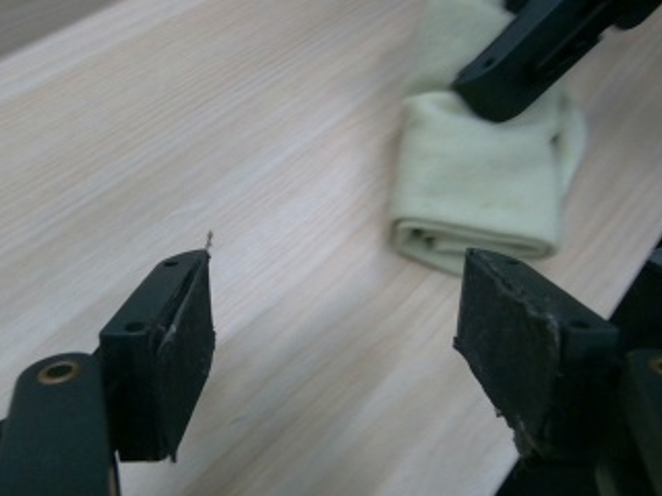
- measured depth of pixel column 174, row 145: 0.150 m
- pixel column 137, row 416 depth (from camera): 0.065 m
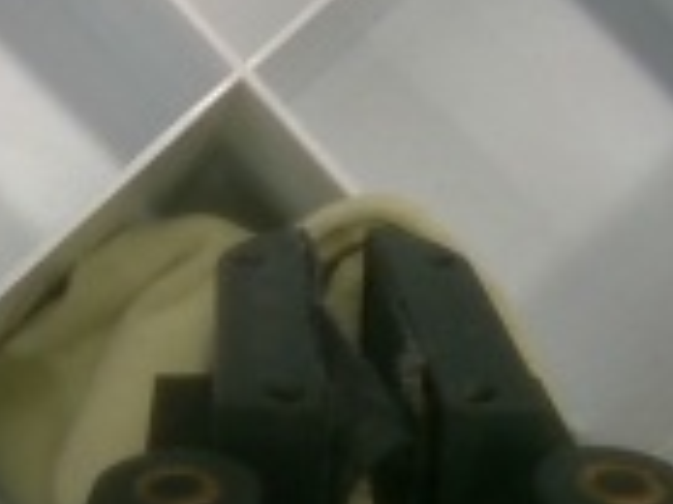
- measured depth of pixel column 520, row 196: 0.189 m
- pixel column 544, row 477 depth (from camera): 0.071 m
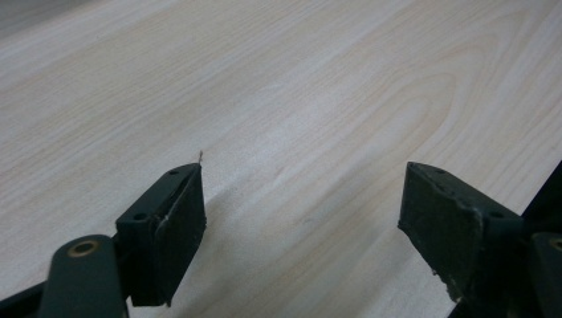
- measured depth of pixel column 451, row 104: 0.143 m
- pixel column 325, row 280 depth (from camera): 0.106 m
